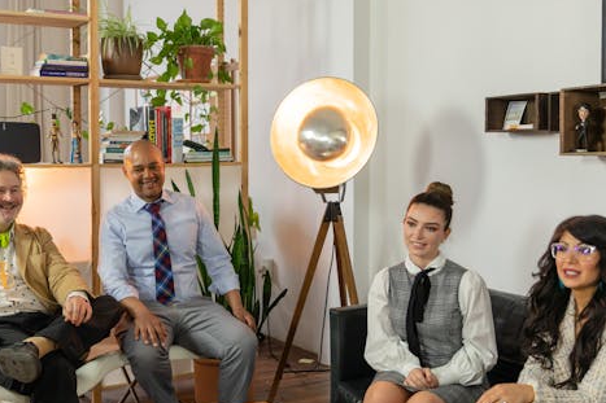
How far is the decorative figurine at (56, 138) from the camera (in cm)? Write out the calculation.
Edges: (54, 112), (56, 163)
Actual size ≈ 27.9 cm
Size in the image = √((56 - 54)² + (163 - 112)²) = 51 px
Focal length ≈ 870 px
Distance from the camera = focal length × actual size / size in the image = 870 × 27.9 / 51 = 475.9 cm
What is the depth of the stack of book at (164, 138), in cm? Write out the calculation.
Edges: (166, 105), (165, 163)
Actual size ≈ 29.7 cm
Size in the image = √((166 - 165)² + (163 - 105)²) = 58 px
Distance from the camera = focal length × actual size / size in the image = 870 × 29.7 / 58 = 445.5 cm
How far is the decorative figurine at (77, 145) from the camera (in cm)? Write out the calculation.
Edges: (74, 122), (74, 163)
Actual size ≈ 20.5 cm
Size in the image = 163 - 122 = 41 px
Distance from the camera = focal length × actual size / size in the image = 870 × 20.5 / 41 = 435.0 cm
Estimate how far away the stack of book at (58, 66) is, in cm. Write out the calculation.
Edges: (34, 65), (88, 66)
Actual size ≈ 25.4 cm
Size in the image = √((88 - 34)² + (66 - 65)²) = 54 px
Distance from the camera = focal length × actual size / size in the image = 870 × 25.4 / 54 = 409.2 cm
